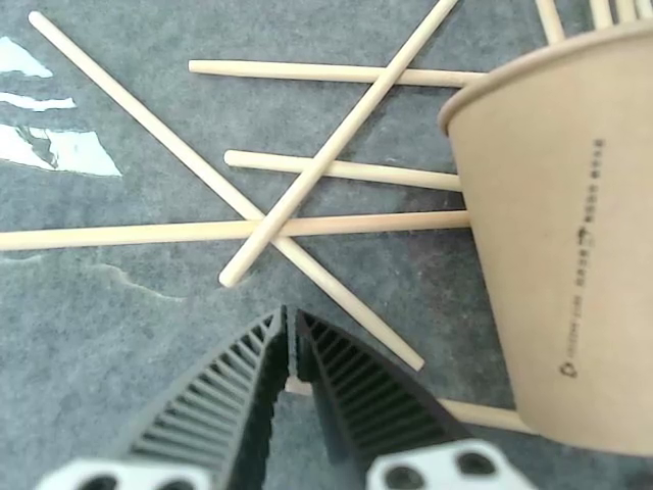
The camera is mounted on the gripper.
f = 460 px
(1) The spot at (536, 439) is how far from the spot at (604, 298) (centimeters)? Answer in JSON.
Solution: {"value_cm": 7.2}
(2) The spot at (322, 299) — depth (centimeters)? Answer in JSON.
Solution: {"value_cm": 15.4}
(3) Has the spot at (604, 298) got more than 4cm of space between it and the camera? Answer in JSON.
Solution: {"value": true}
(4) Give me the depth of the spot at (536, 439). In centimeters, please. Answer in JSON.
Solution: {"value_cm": 14.2}
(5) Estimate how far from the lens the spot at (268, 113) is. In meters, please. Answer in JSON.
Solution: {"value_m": 0.173}
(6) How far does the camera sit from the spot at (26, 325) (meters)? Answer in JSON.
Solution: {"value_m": 0.153}
